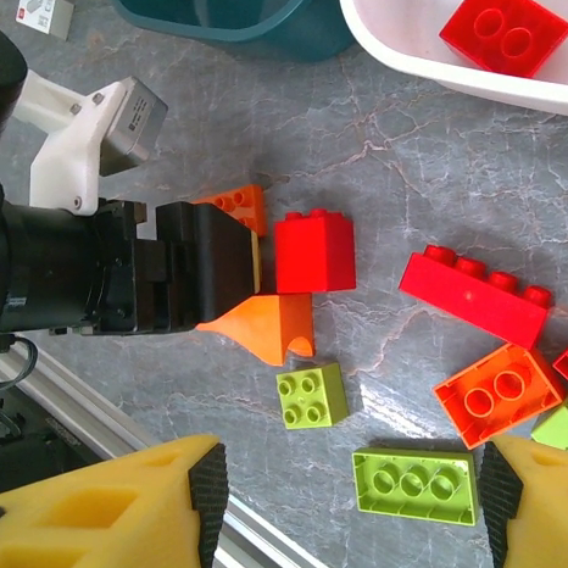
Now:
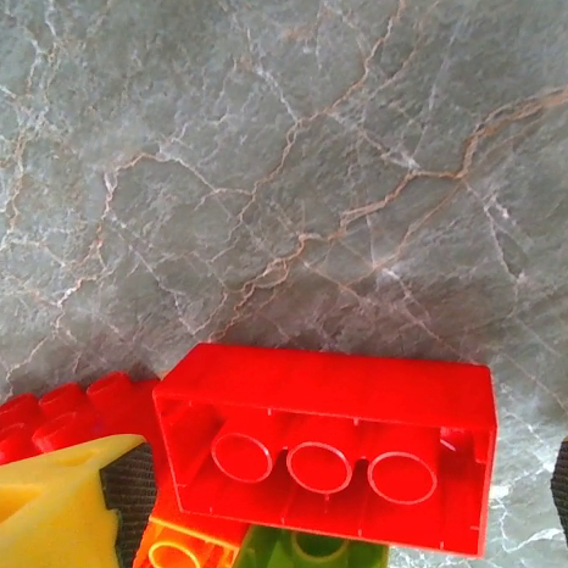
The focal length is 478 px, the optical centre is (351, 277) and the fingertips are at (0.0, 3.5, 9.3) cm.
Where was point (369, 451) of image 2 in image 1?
out of view
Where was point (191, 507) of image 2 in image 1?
[560, 367]
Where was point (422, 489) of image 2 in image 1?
out of view
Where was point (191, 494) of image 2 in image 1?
[565, 362]
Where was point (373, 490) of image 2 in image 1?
out of view
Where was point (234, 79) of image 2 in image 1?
out of view
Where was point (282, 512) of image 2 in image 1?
out of view
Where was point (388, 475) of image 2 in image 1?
out of view
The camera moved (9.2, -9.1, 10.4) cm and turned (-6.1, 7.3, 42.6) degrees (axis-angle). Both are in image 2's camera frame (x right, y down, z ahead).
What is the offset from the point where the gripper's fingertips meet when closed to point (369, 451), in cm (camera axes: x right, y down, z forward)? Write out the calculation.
Match in image 1: out of view, so can't triangulate
Depth by eye: about 8.9 cm
Right of the camera = (x - centre x) * depth / focal length = (369 - 351) * 8.9 / 478 = 0.3 cm
Down from the camera = (y - centre y) * depth / focal length = (451 - 277) * 8.9 / 478 = 3.2 cm
From the fingertips = (right, down, depth) - fingertips = (0.3, 3.2, 8.9) - (0.0, 3.5, 9.3) = (0.3, -0.3, -0.4) cm
Is that point where the fingertips would close? yes
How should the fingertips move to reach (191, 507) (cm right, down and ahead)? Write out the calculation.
Match in image 1: (560, 367)
Lens distortion: small
Corrected for the turn = (560, 367) rotated by (6.1, -7.3, -42.6) degrees = (484, 181)
Shift in y = 181 - 507 = -326 px
Pixels from centre = 181 - 277 = -96 px
Depth = (focal length * move down - pixels from centre * move ahead) / shift = (478 * (-9.1) - (-96) * 10.4) / (-326) = (-4349.8 - (-998.4)) / (-326) = -3351.4 / (-326) = 10.3 cm
Right of the camera = (x - centre x) * depth / focal length = (191 - 351) * 10.3 / 478 = -3.4 cm
Down from the camera = (y - centre y) * depth / focal length = (507 - 277) * 10.3 / 478 = 5.0 cm
From the fingertips = (right, down, depth) - fingertips = (-3.4, 5.0, 10.3) - (0.0, 3.5, 9.3) = (-3.4, 1.5, 1.0) cm
Is that point where the fingertips would close? maybe
